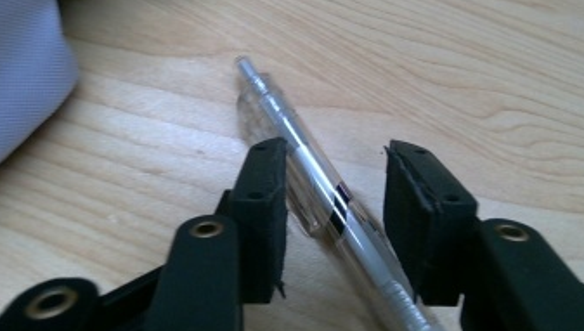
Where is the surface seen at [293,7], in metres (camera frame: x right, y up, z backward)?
(0.001, 0.061, -0.145)

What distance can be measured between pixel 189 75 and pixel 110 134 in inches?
1.24

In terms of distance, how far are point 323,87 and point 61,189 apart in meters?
0.085

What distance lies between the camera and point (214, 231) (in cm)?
6.9

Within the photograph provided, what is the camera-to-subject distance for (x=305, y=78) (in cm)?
13.1

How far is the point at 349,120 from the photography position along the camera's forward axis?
0.126m

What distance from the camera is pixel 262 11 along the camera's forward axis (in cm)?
14.3

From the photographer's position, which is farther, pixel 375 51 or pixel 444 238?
pixel 375 51

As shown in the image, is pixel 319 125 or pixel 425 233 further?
pixel 319 125

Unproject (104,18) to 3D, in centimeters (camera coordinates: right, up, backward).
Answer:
(-6.5, 5.1, -13.2)

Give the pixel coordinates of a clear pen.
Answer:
(321, 188)

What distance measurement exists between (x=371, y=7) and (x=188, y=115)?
3.43 inches

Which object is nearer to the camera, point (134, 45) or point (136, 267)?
point (136, 267)

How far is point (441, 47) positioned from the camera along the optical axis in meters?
0.146

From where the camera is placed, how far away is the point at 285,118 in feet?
0.332

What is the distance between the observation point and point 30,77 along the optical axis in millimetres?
98

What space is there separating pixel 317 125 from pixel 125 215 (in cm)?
6.3

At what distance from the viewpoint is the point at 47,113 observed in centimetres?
10.5
